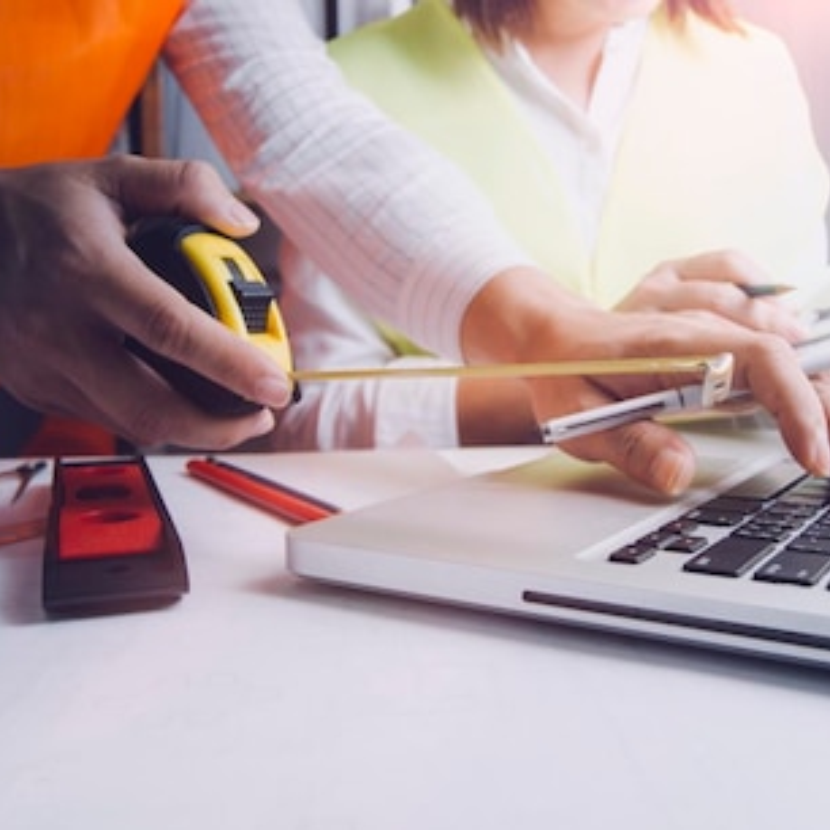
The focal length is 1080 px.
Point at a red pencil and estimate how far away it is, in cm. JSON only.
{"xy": [261, 492], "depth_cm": 61.9}
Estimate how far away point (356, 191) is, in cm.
84.1
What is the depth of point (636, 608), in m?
0.38
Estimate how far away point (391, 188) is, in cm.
82.7
